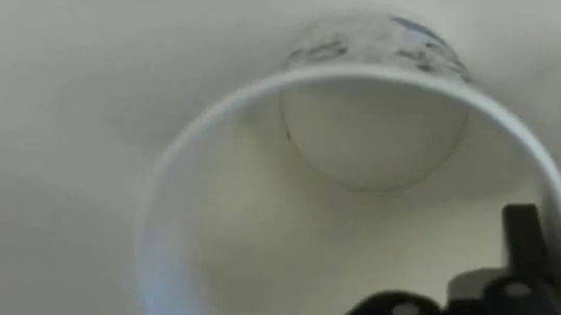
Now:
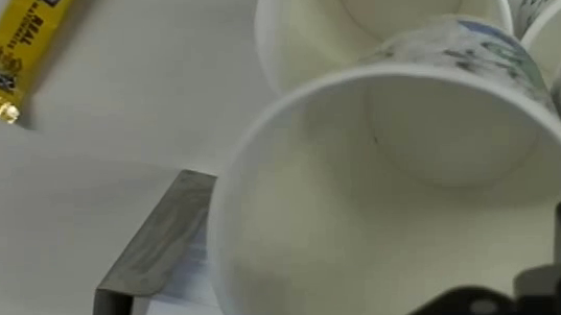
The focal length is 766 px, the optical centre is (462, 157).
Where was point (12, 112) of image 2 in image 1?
out of view
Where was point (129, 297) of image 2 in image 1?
out of view
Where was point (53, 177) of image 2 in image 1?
out of view
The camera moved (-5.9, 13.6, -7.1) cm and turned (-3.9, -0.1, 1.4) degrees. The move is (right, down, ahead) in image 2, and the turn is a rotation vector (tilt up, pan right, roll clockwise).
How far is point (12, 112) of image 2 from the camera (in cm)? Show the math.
Same point in image 1: out of view, so can't triangulate
Depth by eye ≈ 38.0 cm
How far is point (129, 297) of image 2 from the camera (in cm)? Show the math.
Same point in image 1: out of view, so can't triangulate
Depth by eye ≈ 31.7 cm
